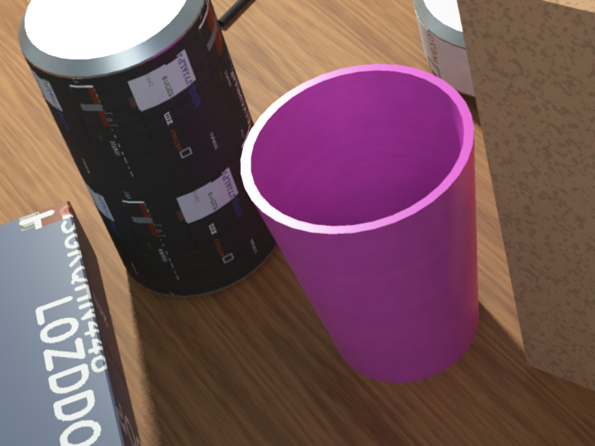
Measured along its longest side, the cup at (370,172) is about 11cm.
Straight-line distance, the can at (153,134) to the cup at (370,172): 8cm.
To grasp the cup at (370,172), the gripper must open about 7cm.
